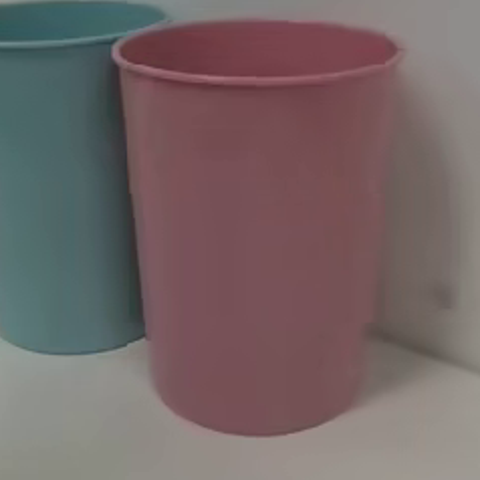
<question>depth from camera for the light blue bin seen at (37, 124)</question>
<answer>48.5 centimetres</answer>
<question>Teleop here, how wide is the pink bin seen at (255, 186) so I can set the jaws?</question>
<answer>14.4 centimetres</answer>
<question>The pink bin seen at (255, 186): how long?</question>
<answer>26.5 centimetres</answer>
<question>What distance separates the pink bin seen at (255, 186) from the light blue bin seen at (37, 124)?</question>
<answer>16.0 centimetres</answer>
